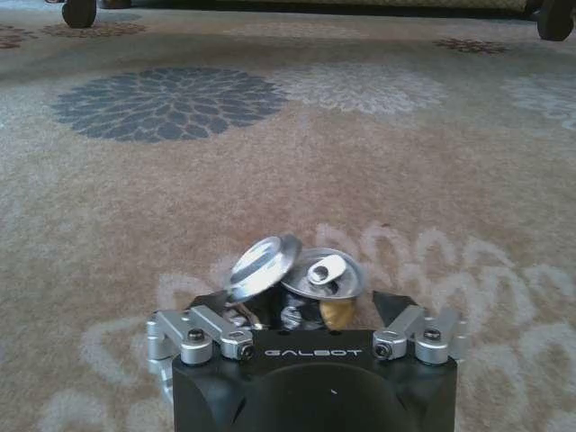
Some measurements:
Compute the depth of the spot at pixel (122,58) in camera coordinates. 796 mm
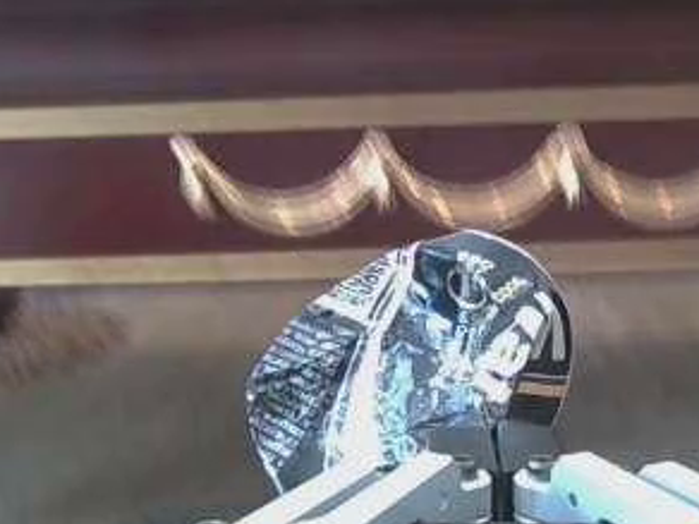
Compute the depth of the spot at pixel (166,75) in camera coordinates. 540 mm
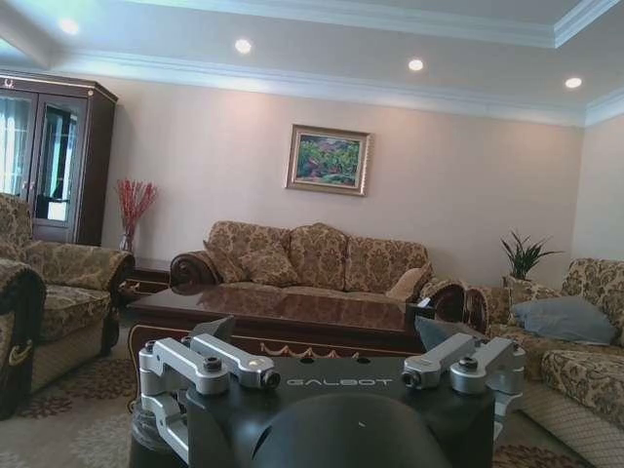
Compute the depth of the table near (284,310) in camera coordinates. 1959 mm
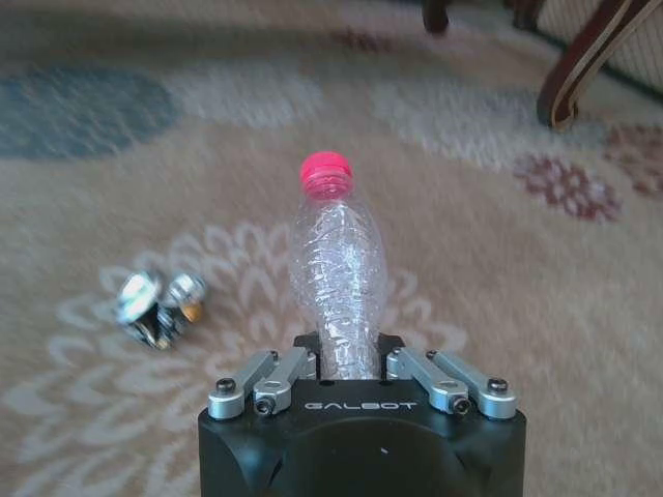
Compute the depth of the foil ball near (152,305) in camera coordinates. 433 mm
